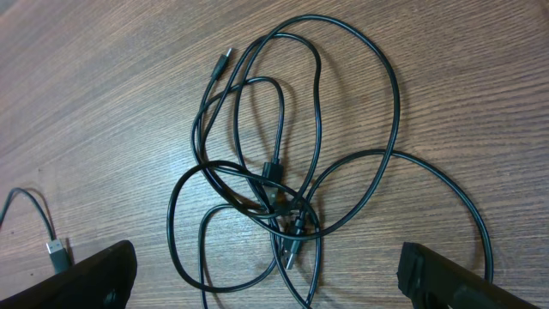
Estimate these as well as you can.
how much further does the gripper need to advance to be level with the small plug at x=292, y=245
Give it in cm. Answer: 7.0 centimeters
How far across, left or right, is the small plug at x=292, y=245 from the jaws? Give it in cm. Answer: Right: 1.4 centimeters
